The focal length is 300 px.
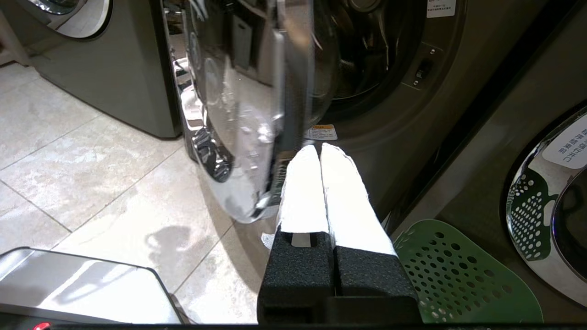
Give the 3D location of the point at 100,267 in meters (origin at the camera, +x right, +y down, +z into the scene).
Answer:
(-0.340, 0.183, 0.522)

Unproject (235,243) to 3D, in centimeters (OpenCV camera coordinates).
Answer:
(-17.0, 22.7, 85.9)

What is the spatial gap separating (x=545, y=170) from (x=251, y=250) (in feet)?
2.245

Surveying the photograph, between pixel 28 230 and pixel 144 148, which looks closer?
pixel 28 230

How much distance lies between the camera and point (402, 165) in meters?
0.630

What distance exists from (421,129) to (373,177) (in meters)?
0.169

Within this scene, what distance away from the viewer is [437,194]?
2.052ft

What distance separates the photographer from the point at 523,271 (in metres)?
0.581

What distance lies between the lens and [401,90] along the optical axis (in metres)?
0.535

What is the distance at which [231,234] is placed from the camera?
0.875 metres

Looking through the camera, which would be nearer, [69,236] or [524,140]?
[524,140]

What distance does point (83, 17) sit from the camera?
0.794 metres

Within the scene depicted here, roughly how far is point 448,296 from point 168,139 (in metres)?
0.978

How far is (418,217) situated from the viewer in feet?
2.272

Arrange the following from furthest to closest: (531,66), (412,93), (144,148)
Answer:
(144,148) > (412,93) > (531,66)

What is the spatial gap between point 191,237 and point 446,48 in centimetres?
76.2

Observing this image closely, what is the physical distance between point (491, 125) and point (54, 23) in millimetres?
1131

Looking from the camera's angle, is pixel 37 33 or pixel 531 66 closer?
pixel 531 66

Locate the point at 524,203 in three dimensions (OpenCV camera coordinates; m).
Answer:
(0.391, 0.068, 0.503)

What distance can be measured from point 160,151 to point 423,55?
87.7 cm

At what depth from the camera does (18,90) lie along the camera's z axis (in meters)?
1.117

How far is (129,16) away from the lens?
73.8cm

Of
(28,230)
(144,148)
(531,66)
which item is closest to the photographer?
(531,66)
